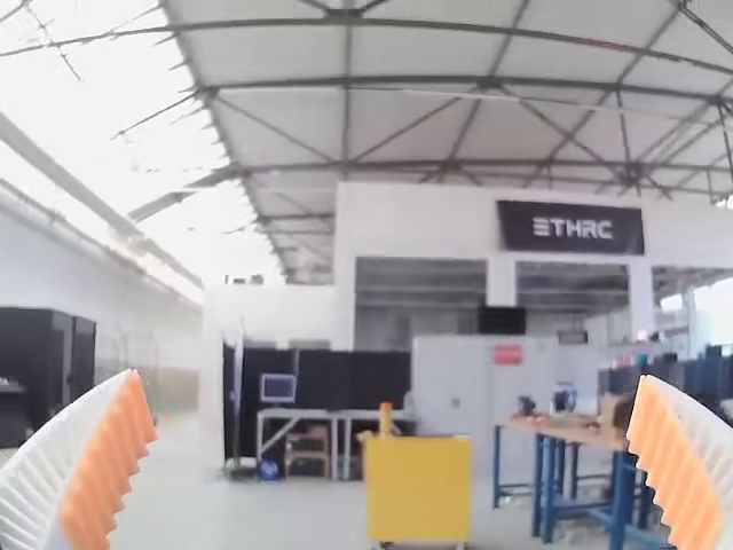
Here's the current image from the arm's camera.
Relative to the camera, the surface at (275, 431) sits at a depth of 256 inches.
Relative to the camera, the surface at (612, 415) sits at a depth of 142 inches.
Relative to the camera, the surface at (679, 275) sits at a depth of 241 inches.
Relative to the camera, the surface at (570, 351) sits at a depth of 251 inches.
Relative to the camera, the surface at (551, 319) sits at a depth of 253 inches.
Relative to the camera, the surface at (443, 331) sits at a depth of 257 inches.
